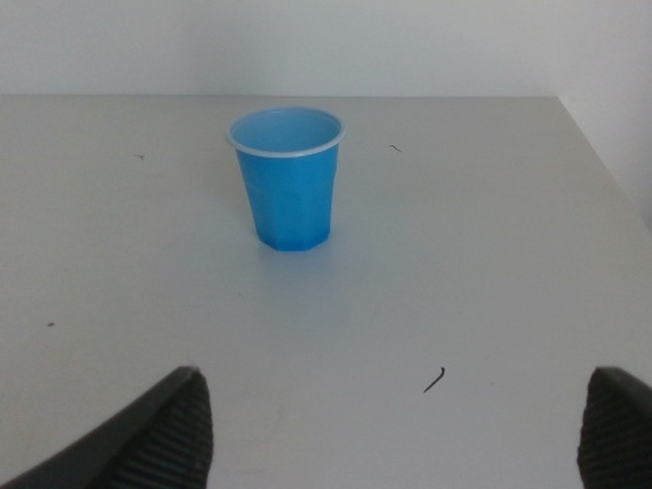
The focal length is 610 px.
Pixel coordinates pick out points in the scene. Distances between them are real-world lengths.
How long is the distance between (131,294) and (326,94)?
1.108 ft

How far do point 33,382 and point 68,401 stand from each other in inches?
1.00

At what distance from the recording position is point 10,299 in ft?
1.228

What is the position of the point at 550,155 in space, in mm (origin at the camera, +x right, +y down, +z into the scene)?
(191, -76, 511)

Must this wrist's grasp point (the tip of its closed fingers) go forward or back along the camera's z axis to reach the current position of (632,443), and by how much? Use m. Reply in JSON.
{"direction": "back", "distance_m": 0.023}

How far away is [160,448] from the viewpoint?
3.67 inches

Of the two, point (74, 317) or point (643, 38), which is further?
point (643, 38)

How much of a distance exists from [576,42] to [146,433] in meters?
0.619

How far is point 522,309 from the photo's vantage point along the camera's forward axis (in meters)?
0.350

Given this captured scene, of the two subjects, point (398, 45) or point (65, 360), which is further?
point (398, 45)

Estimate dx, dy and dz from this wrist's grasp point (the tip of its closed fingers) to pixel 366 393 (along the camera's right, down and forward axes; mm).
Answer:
(5, 42, 185)

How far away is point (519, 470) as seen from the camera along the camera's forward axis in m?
0.261

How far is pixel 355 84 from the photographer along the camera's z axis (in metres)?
0.628

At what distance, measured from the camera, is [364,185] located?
18.75 inches

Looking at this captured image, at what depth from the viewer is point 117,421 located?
9.4 cm

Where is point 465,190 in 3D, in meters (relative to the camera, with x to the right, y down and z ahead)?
(0.107, -0.041, 0.465)

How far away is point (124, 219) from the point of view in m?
0.444

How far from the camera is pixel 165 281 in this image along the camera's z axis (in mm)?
385

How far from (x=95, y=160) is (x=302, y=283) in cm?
23.8

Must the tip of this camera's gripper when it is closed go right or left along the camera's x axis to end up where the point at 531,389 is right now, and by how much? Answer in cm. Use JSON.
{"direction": "right", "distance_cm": 8.7}

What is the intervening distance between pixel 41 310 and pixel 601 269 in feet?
1.104

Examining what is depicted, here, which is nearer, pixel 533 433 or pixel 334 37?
pixel 533 433

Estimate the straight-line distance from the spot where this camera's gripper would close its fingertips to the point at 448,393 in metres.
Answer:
0.193

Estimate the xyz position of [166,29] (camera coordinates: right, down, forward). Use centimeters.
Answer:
(-15.2, -20.6, 60.2)

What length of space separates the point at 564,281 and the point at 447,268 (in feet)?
0.235

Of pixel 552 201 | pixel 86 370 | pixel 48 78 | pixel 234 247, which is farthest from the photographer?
pixel 48 78

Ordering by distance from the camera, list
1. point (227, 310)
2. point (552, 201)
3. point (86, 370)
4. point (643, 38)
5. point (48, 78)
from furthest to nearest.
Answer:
1. point (48, 78)
2. point (643, 38)
3. point (552, 201)
4. point (227, 310)
5. point (86, 370)
